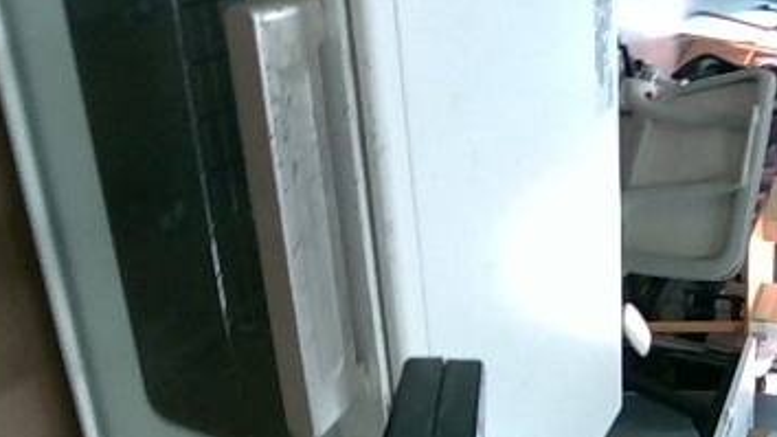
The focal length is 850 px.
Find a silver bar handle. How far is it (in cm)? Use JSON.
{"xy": [295, 211], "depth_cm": 23.5}
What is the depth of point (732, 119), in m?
1.498
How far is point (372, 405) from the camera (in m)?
0.269
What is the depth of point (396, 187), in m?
0.253
